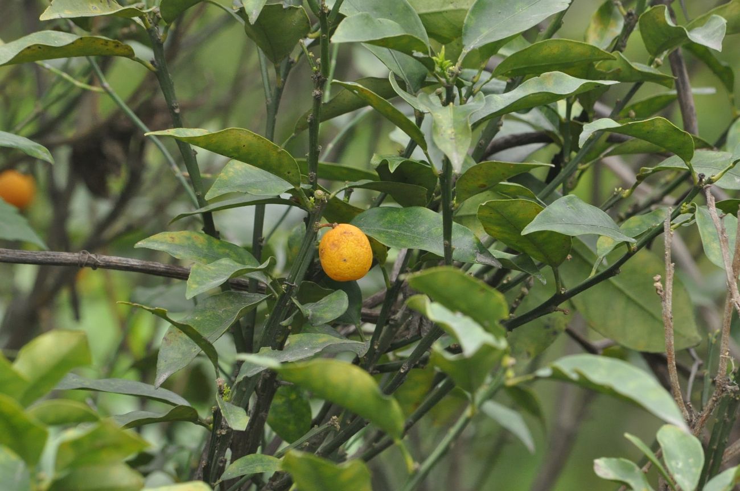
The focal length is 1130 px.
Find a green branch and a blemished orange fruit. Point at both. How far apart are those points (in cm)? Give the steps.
Green branch: pixel (178, 121), depth ≈ 61.5 cm
Blemished orange fruit: pixel (345, 253), depth ≈ 55.8 cm
Difference across the image ≈ 11.6 cm
Depth difference = 61.5 − 55.8 = 5.7 cm
Total distance = √(difference across the image² + depth difference²) = √(11.6² + 5.7²) = 12.9 cm
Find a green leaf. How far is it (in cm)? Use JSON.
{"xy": [342, 389], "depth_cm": 44.0}
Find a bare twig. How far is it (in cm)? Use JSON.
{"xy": [670, 318], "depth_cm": 55.8}
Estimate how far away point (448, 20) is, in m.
0.597
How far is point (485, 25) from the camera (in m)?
0.544
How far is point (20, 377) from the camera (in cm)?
42.7
